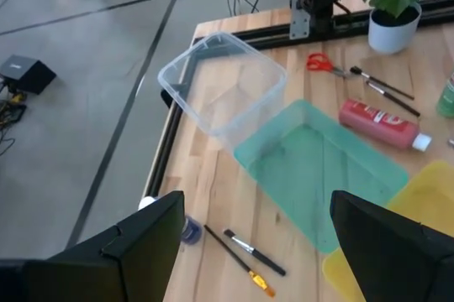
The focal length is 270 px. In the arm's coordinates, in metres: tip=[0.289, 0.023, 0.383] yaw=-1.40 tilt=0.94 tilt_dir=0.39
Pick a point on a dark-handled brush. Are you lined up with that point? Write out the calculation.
Dark-handled brush: pixel (229, 233)
Where the gripper would land if lowered vertically: (314, 292)
Offset right in the image ≈ -0.143 m
Offset up in the image ≈ 0.105 m
Image right, in the arm's axes = (cos(yaw), sin(yaw)) = (cos(-1.40), sin(-1.40)) = (0.170, -0.985)
Image up, in the arm's axes = (-sin(yaw), cos(yaw)) = (0.985, 0.170)
Move = offset right * image right + offset up * image up = -0.143 * (0.170, -0.985) + 0.105 * (0.985, 0.170) = (0.079, 0.159) m
New position = tip + move = (0.289, 0.023) + (0.079, 0.159) = (0.368, 0.182) m
Length of the move = sqrt(0.079^2 + 0.159^2) = 0.178 m
Lined up (within 0.02 m)? 0.178 >= 0.02, so no
